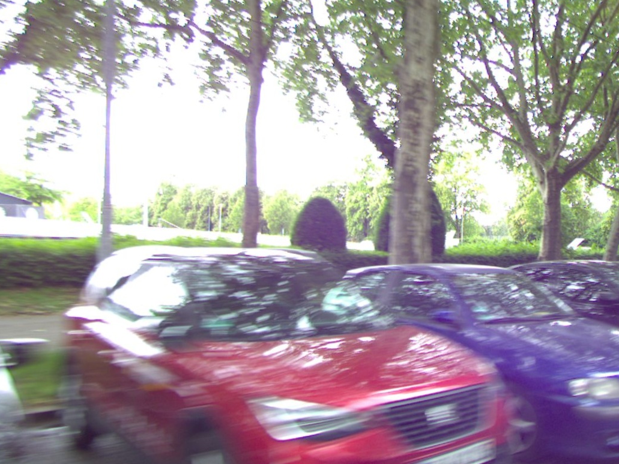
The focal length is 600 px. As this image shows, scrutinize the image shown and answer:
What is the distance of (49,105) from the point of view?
58.2 feet

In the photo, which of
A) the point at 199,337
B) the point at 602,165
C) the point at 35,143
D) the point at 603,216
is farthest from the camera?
the point at 603,216

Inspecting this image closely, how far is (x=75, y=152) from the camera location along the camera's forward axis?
61.2ft

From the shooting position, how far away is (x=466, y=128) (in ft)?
101

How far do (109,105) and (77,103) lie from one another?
17.0 feet

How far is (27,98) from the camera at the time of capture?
16683 mm

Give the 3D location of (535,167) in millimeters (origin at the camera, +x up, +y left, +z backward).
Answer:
(2655, -9628, -24405)

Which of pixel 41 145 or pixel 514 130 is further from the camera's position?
pixel 514 130

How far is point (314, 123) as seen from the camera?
25.8 m

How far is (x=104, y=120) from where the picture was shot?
1402 centimetres

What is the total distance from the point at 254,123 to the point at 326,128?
32.9ft

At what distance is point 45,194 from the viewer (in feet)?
206

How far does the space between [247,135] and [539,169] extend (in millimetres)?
13845

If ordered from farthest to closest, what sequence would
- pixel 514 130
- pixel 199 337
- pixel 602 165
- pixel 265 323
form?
pixel 602 165, pixel 514 130, pixel 199 337, pixel 265 323

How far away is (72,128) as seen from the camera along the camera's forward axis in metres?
18.5

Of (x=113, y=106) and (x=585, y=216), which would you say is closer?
(x=113, y=106)

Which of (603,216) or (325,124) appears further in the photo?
(603,216)

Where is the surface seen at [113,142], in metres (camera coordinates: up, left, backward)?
(1.91, 4.30, -14.14)

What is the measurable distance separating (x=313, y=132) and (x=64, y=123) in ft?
30.5

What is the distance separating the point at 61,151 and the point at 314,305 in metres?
15.5

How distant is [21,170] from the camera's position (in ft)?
204

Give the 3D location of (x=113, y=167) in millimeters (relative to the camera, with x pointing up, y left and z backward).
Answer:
(1383, 4312, -14154)

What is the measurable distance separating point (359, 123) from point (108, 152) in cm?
769
